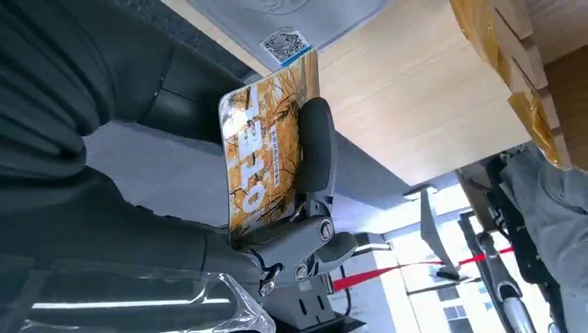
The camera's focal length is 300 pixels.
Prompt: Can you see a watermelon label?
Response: No.

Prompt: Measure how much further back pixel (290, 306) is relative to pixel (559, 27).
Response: 80cm.

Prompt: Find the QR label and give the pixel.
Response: (286, 46)

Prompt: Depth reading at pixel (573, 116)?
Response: 15cm.

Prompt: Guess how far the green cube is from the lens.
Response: This image doesn't seem to have a green cube in it.

